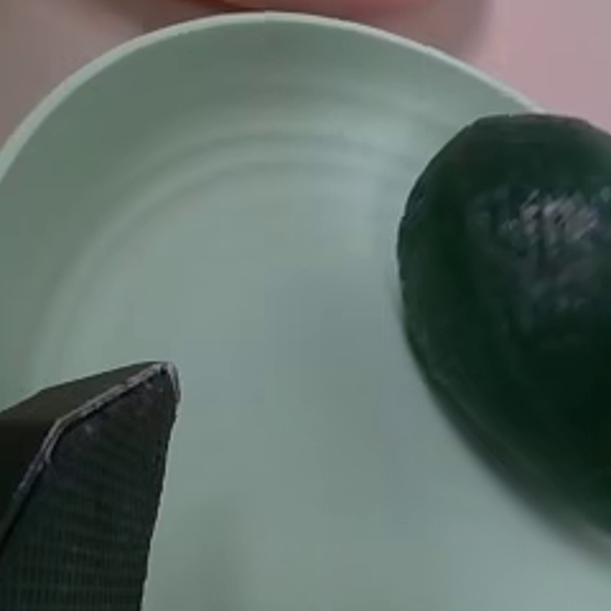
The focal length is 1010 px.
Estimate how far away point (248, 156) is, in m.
0.199
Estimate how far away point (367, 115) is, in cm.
22.3
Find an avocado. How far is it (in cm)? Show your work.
Pixel: (548, 273)
Opposite edges: (527, 114), (585, 520)
Apparent span = √((585 - 527)² + (520 - 114)²) = 410 px
Actual span ≈ 7.5 cm
Distance from the camera = focal length · actual span / apparent span = 1010 · 7.5 / 410 = 18.5 cm
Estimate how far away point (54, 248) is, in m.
0.156
